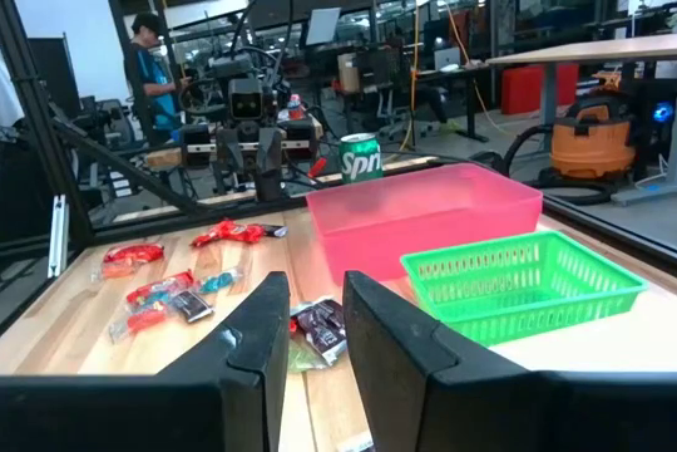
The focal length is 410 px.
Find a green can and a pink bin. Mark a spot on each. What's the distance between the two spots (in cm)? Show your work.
Green can: pixel (359, 148), depth ~ 62.7 cm
Pink bin: pixel (404, 227), depth ~ 44.2 cm
Difference across the image ~ 12.0 cm
Depth difference = 62.7 - 44.2 = 18.5 cm
Total distance = sqrt(difference across the image**2 + depth difference**2) = sqrt(12.0**2 + 18.5**2) = 22.1 cm
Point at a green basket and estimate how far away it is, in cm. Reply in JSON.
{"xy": [512, 288], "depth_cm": 39.3}
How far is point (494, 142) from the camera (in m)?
3.610
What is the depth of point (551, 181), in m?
2.805
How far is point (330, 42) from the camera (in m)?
4.172
